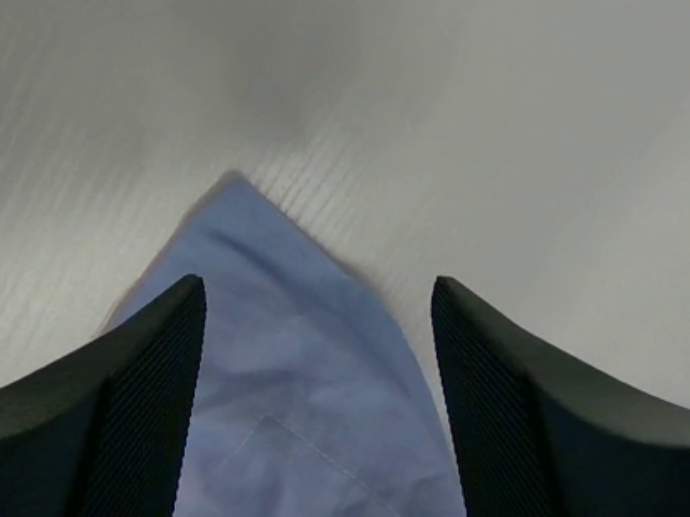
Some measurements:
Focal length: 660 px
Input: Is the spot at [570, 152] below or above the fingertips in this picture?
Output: above
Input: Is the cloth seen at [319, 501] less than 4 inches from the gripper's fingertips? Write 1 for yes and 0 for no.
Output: 1
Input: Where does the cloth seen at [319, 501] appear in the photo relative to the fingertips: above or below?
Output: below
